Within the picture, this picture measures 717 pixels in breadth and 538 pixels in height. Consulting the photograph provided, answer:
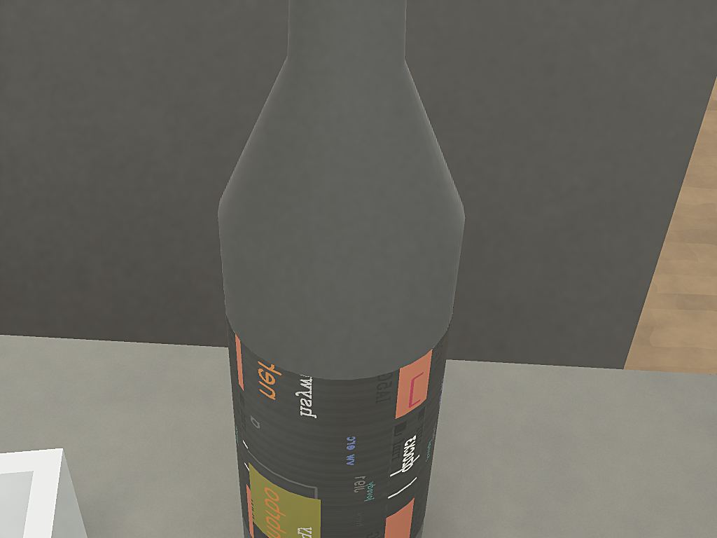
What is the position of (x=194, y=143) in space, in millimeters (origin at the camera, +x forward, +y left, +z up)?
(740, 133, 101)

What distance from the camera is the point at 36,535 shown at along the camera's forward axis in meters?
0.32

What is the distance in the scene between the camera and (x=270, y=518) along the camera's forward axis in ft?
1.11

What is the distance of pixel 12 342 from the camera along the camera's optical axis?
0.49 m

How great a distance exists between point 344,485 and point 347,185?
11.6 centimetres

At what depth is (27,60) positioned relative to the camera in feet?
2.29

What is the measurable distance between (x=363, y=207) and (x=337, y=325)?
3.7 centimetres

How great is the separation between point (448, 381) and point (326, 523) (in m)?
0.17

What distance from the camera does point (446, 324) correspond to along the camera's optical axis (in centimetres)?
29.2

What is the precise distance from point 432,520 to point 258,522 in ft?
0.33

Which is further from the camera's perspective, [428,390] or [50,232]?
[50,232]

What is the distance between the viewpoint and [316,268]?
0.25 m

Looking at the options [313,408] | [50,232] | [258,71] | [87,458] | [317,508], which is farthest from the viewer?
[50,232]

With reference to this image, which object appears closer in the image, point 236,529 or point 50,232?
point 236,529

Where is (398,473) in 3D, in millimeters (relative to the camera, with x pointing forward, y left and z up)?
(318, -14, -71)

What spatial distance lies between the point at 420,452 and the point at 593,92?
449 millimetres

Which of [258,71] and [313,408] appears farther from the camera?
[258,71]

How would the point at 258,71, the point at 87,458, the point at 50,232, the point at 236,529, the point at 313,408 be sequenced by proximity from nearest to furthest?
the point at 313,408 → the point at 236,529 → the point at 87,458 → the point at 258,71 → the point at 50,232

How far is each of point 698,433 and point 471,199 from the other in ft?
1.12

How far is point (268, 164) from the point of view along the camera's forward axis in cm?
25.3

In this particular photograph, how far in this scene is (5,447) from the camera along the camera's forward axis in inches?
17.30

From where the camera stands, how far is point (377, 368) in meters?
0.28

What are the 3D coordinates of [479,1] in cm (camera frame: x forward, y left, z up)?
(65.2, -8.6, 19.0)
